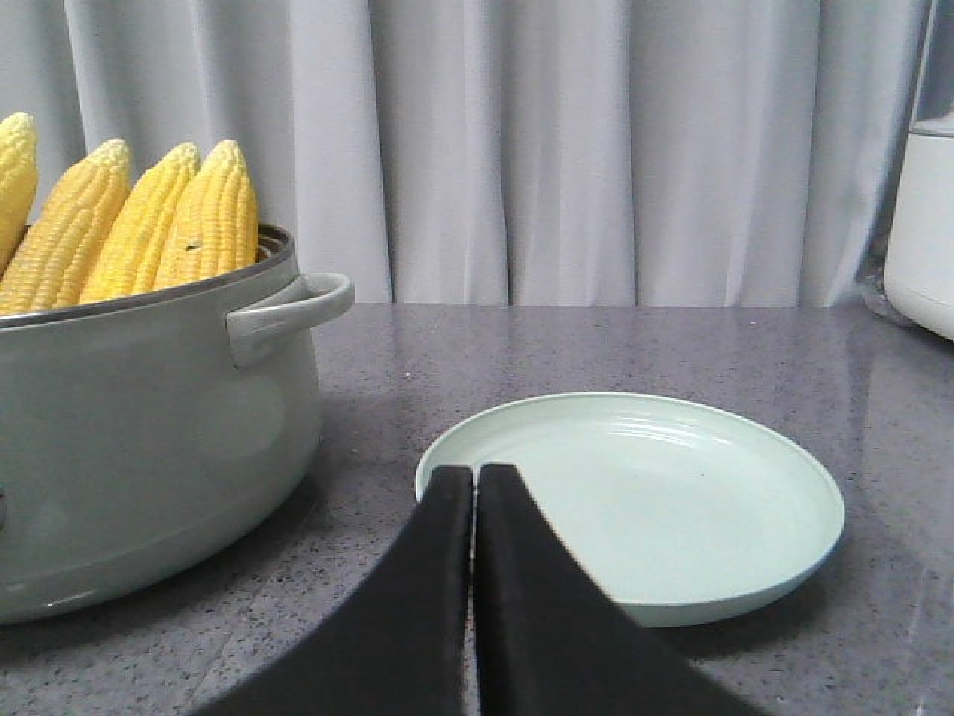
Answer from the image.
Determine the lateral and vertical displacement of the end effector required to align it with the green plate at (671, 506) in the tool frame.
3.9 inches right, 5.5 inches down
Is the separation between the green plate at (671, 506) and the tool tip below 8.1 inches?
no
